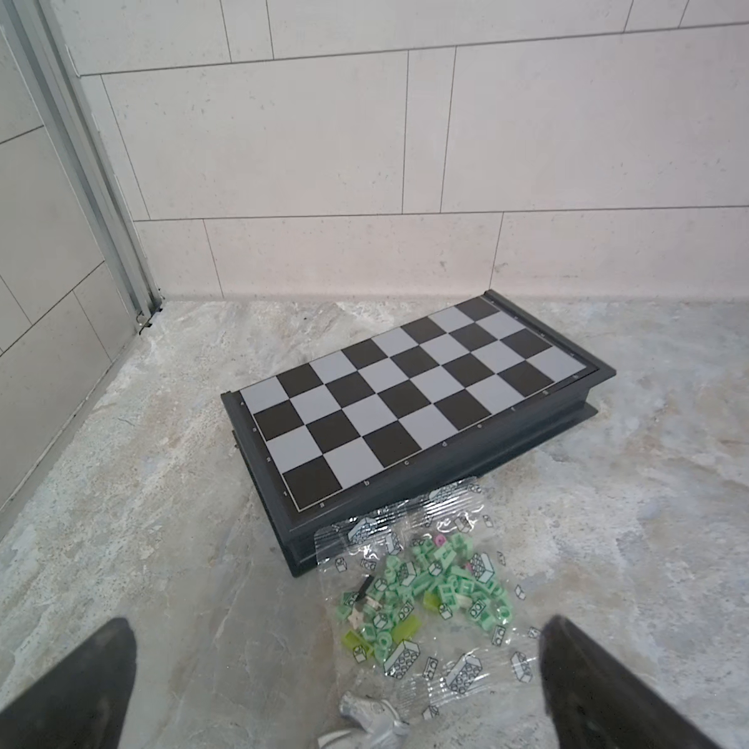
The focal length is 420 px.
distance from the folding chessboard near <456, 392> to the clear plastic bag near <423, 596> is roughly 124 mm
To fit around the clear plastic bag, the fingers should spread 107 mm.
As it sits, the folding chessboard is 39 mm tall.
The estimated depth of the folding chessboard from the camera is 286 mm.
